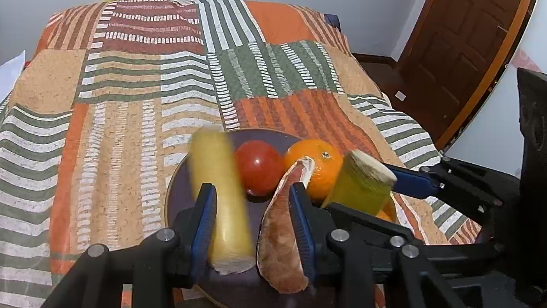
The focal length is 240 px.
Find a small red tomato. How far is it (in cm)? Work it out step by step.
Position in the image: (258, 161)
Edges: (254, 140), (268, 194)
Size in pixels = √((268 − 254)² + (194 − 140)²) = 56 px
Physical size ≈ 4.8 cm
Depth = focal length × physical size / size in pixels = 240 × 4.8 / 56 = 20.6 cm
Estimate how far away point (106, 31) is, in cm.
31.8
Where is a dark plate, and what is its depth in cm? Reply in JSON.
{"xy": [246, 293], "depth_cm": 14.2}
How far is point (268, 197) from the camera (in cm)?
21.1
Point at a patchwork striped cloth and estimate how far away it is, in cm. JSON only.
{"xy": [77, 158], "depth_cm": 19.1}
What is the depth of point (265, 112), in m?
0.306
